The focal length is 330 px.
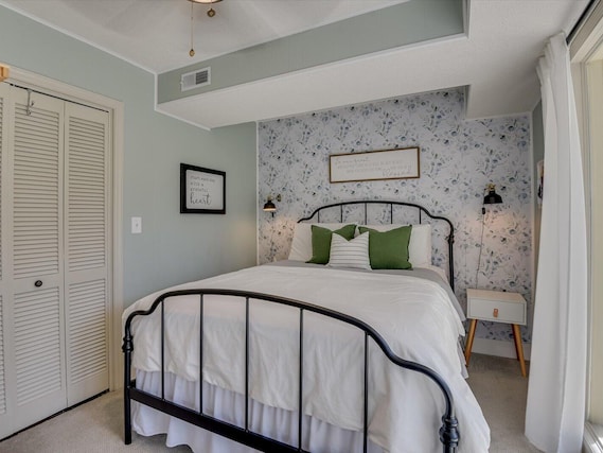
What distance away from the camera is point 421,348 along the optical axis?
3.84ft

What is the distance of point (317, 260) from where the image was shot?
298 centimetres

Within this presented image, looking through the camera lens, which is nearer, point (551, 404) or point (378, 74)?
point (551, 404)

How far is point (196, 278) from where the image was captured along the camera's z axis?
10.1 ft

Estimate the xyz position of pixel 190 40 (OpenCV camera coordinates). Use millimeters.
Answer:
(-731, -1213, 2153)

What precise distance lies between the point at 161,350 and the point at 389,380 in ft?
3.58

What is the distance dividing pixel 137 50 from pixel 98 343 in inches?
80.4

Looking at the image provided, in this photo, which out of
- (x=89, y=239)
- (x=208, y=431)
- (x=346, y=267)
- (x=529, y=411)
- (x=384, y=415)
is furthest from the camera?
(x=346, y=267)

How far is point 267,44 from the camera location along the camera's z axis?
7.13ft

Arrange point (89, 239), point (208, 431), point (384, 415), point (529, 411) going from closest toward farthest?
point (384, 415) < point (208, 431) < point (529, 411) < point (89, 239)

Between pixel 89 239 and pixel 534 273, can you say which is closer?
pixel 89 239

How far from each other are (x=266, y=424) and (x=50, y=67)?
2.32m

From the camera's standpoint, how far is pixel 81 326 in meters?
2.14

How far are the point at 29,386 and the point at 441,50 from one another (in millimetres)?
3001

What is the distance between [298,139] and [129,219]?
80.8 inches

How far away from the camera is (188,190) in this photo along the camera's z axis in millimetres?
2948

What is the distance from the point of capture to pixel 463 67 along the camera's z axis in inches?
79.6

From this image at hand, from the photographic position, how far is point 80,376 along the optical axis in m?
2.14

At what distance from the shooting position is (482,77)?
218 cm

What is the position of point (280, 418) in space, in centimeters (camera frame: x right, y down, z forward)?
(-9, 80, 139)

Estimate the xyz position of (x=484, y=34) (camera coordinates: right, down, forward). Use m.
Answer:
(0.90, -0.95, 1.68)

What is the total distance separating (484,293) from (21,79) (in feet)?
11.4

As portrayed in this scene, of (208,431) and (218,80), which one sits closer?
(208,431)
